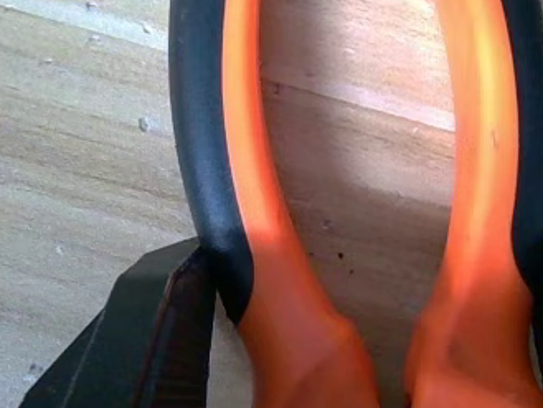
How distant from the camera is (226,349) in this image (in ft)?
0.333

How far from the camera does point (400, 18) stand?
0.110m

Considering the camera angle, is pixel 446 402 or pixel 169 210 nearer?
pixel 446 402

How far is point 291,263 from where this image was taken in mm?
86

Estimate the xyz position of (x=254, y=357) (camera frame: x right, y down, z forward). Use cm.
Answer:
(-0.2, 2.0, 8.7)

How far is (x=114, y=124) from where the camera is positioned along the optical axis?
0.364 feet

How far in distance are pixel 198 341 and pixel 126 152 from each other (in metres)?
0.038

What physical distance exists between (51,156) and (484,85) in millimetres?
70

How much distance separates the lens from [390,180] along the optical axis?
10.4 centimetres

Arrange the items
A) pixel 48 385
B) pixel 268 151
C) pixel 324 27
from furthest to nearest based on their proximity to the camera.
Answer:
pixel 324 27 → pixel 268 151 → pixel 48 385

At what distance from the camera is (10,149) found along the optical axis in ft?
0.366

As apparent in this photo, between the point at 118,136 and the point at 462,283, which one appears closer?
the point at 462,283

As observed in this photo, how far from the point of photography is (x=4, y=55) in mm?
114

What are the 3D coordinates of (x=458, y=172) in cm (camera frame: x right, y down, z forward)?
(2.7, -0.5, 9.2)

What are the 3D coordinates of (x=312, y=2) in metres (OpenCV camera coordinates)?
(0.007, -0.034, 0.111)

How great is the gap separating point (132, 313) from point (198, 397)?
1.9cm

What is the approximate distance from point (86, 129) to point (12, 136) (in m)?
0.013

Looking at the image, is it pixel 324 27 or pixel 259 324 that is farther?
pixel 324 27

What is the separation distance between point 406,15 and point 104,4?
0.052 metres

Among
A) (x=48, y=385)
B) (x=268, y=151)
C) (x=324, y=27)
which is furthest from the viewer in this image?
(x=324, y=27)

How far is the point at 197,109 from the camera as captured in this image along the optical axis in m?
0.089

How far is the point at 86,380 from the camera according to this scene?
0.214 feet
